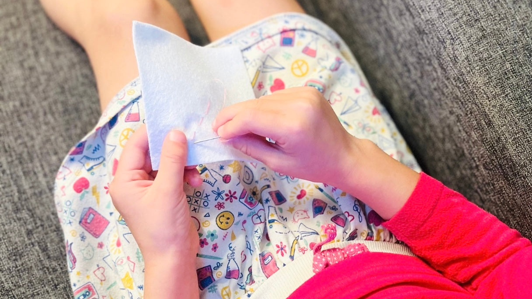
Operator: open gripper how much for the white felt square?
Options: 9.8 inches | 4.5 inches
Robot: 4.5 inches
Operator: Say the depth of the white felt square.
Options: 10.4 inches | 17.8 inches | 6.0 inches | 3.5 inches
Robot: 17.8 inches
